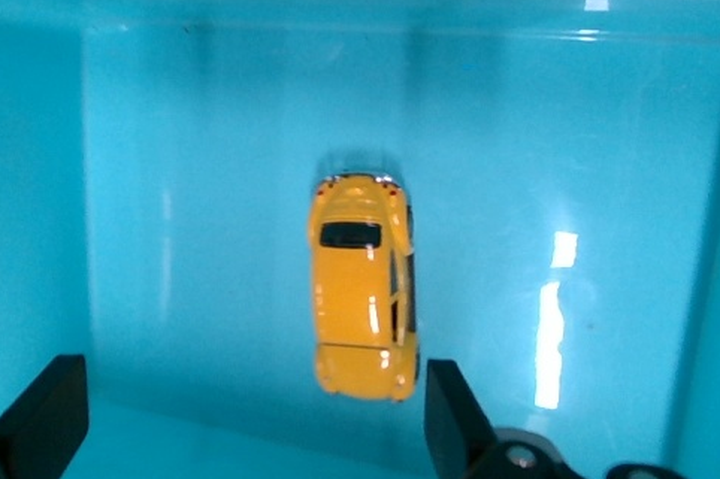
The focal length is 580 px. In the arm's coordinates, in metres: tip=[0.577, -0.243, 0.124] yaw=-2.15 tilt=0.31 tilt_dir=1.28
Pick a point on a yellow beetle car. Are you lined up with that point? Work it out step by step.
Yellow beetle car: pixel (360, 215)
Where the gripper would land: (332, 262)
Offset right in the picture ≈ 0.010 m
Offset up in the picture ≈ 0.019 m
Picture right, in the arm's axes = (cos(yaw), sin(yaw)) = (cos(-2.15), sin(-2.15)) = (-0.547, -0.837)
Picture up, in the arm's axes = (-sin(yaw), cos(yaw)) = (0.837, -0.547)
Move = offset right × picture right + offset up × picture up = 0.010 × (-0.547, -0.837) + 0.019 × (0.837, -0.547) = (0.010, -0.019) m
Goal = tip + move = (0.577, -0.243) + (0.010, -0.019) = (0.587, -0.262) m
Distance to move = √(0.010² + (-0.019)²) = 0.021 m
Lined up (within 0.02 m)? 0.021 ≥ 0.02, so no
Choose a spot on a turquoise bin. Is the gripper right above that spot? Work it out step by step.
Turquoise bin: pixel (114, 143)
Where the gripper would land: (332, 262)
Offset right in the picture ≈ -0.125 m
Offset up in the picture ≈ 0.040 m
Picture right, in the arm's axes = (cos(yaw), sin(yaw)) = (cos(-2.15), sin(-2.15)) = (-0.547, -0.837)
Picture up, in the arm's axes = (-sin(yaw), cos(yaw)) = (0.837, -0.547)
Move = offset right × picture right + offset up × picture up = -0.125 × (-0.547, -0.837) + 0.040 × (0.837, -0.547) = (0.102, 0.083) m
Goal = tip + move = (0.577, -0.243) + (0.102, 0.083) = (0.679, -0.160) m
Distance to move = √(0.102² + 0.083²) = 0.132 m
Lined up (within 0.02 m)? 0.132 ≥ 0.02, so no
